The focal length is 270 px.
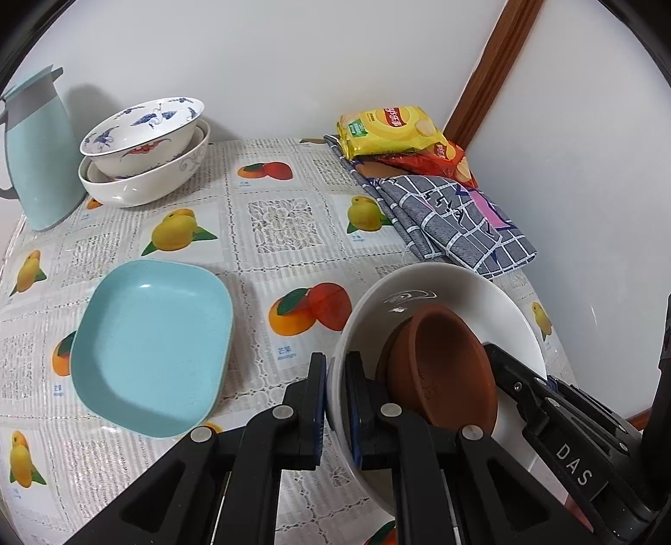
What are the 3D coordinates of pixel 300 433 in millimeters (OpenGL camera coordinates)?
(-11, -48, -68)

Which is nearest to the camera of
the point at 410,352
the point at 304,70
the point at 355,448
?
the point at 355,448

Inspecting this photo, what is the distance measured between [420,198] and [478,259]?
0.416ft

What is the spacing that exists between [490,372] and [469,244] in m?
0.21

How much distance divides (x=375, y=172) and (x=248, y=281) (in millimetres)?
291

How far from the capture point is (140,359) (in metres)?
0.17

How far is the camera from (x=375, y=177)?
1.351 feet

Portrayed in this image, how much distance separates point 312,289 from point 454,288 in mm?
158

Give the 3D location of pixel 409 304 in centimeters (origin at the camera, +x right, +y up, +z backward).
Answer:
(3.8, -1.6, -13.1)

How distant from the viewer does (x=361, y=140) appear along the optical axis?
1.296ft

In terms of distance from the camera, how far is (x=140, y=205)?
0.894 feet

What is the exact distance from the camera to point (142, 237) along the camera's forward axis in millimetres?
242

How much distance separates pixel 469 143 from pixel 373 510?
764mm

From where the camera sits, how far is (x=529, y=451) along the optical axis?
81mm

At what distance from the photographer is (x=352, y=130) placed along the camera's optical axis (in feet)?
1.30

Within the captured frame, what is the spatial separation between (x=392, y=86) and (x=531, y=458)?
0.61 m

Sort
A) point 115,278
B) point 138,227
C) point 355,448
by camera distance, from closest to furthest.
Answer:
1. point 355,448
2. point 115,278
3. point 138,227

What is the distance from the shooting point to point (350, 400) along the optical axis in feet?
0.27

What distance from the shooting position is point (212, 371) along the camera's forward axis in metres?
0.18

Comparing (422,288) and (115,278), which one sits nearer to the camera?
(422,288)

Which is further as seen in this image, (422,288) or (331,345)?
(331,345)

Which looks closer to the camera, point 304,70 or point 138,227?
point 138,227

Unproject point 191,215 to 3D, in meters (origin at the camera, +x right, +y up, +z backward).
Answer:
(-0.169, 0.070, -0.274)
